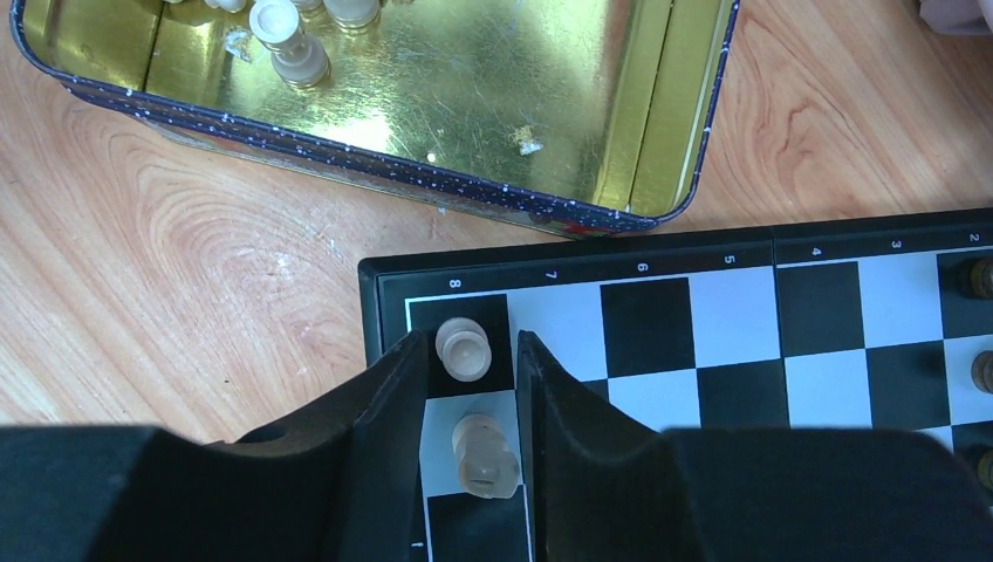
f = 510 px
Relative to the camera, the board located at column 812, row 324 sits at a depth of 0.18 meters.
The camera is separated from the small cream pawn located at column 460, row 342 by 0.15 meters.
Measured in 3D, the distance from the board located at column 812, row 324 to the small cream pawn located at column 460, row 342 is 0.13 meters.
